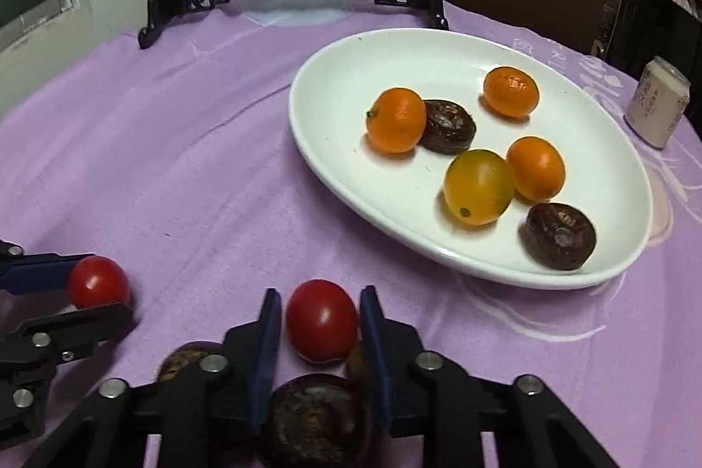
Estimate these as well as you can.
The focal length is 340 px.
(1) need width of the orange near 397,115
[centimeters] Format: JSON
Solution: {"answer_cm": 3.4}
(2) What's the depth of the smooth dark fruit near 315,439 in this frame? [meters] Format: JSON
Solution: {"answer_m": 0.094}
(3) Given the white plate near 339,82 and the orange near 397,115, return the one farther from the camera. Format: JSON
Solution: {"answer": "white plate"}
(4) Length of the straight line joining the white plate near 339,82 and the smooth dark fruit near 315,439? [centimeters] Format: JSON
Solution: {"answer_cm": 21.9}
